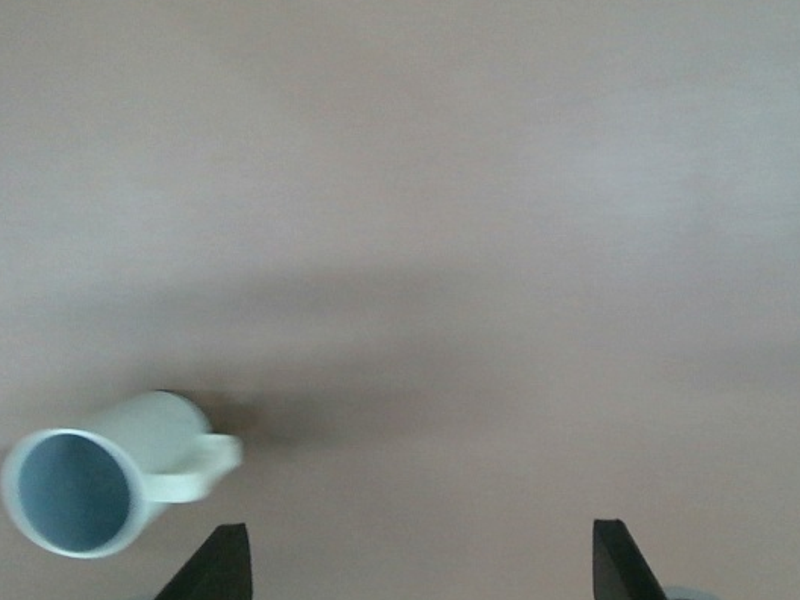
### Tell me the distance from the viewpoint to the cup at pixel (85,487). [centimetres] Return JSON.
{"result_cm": 39.1}

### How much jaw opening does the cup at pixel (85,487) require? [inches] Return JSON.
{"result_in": 3.1}

